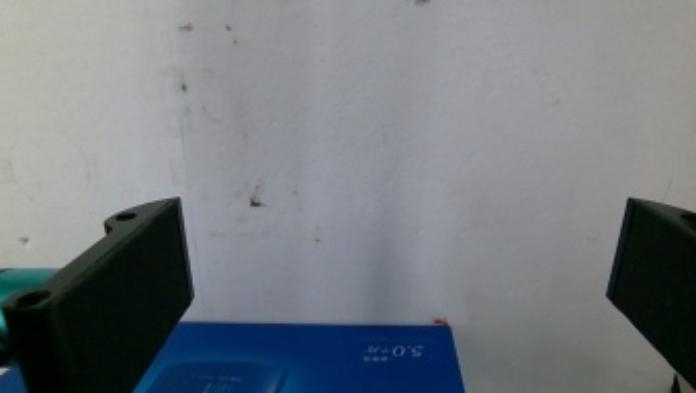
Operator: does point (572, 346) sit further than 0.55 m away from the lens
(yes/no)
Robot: no
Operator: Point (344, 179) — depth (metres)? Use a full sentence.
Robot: The camera is separated from point (344, 179) by 0.260 m.
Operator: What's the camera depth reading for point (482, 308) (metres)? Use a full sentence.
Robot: Point (482, 308) lies at roughly 0.273 m from the camera.
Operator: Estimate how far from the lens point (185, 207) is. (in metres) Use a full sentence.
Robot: Along the camera's viewing axis, point (185, 207) is 0.273 m out.
